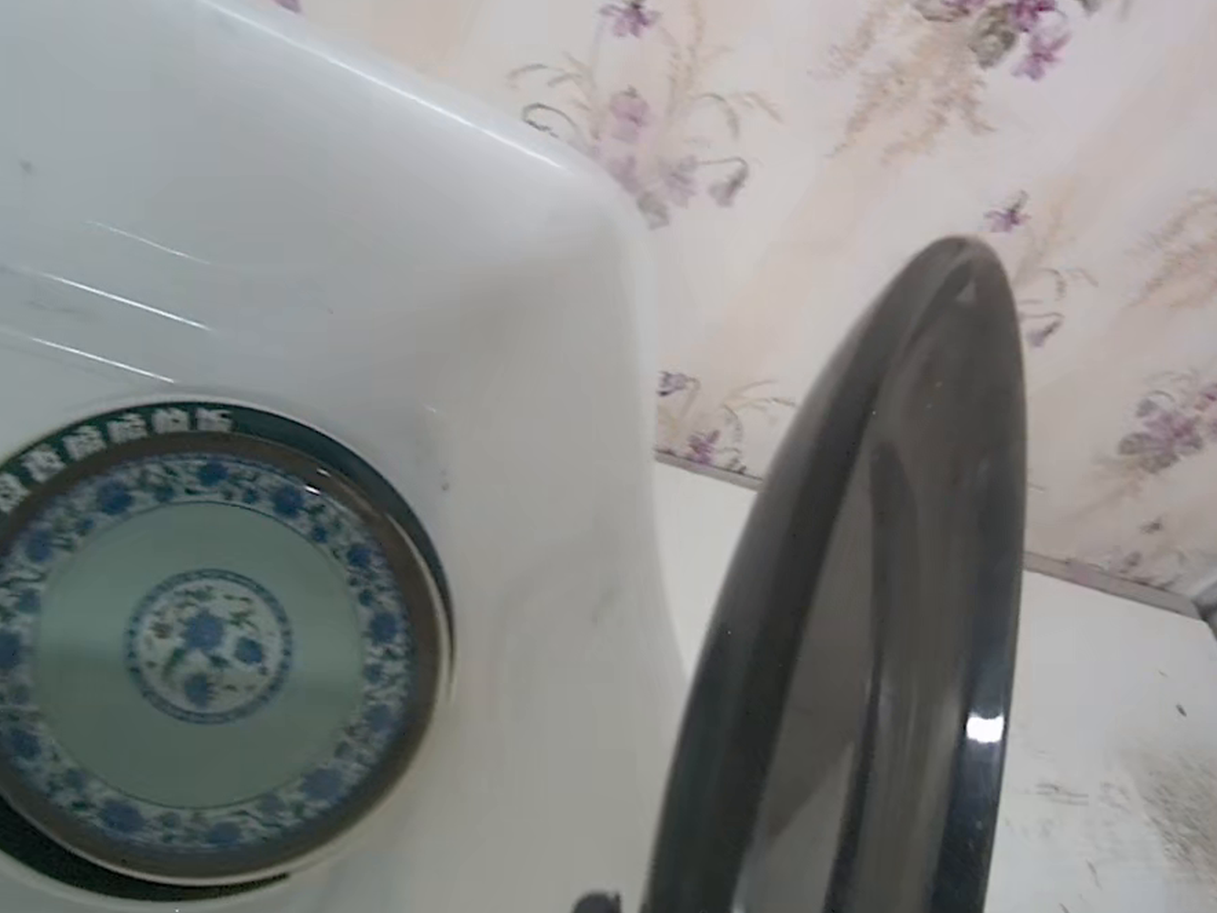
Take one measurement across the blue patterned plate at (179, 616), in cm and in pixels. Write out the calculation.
Actual size ≈ 16.9 cm
Edge pixels: (12, 456), (333, 836)
Size in the image = √((333 − 12)² + (836 − 456)²) = 497 px
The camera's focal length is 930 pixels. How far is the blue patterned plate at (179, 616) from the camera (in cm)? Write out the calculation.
Distance from the camera = focal length × actual size ÷ size in the image = 930 × 16.9 ÷ 497 = 31.6 cm
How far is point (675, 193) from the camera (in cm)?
45.8
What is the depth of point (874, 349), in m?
0.103
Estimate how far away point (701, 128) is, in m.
0.438
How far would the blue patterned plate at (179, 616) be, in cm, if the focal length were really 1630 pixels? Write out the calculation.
Distance from the camera = focal length × actual size ÷ size in the image = 1630 × 16.9 ÷ 497 = 55.4 cm
